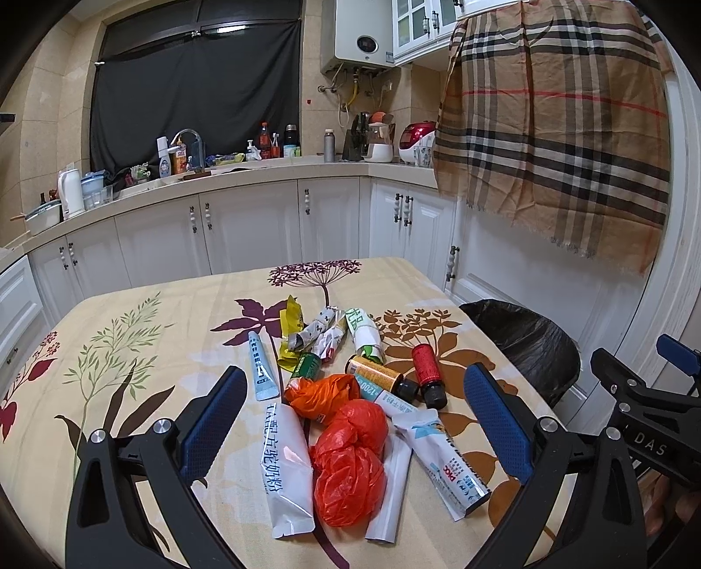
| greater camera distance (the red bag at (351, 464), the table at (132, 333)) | the table |
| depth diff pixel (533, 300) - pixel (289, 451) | 0.387 metres |
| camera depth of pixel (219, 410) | 0.082 metres |
